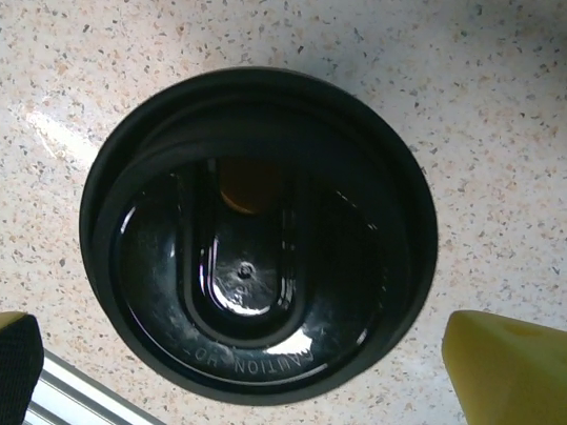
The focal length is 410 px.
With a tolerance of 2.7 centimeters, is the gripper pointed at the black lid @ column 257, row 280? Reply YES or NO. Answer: YES
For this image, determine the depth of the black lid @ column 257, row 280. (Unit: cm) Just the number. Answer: 9.2
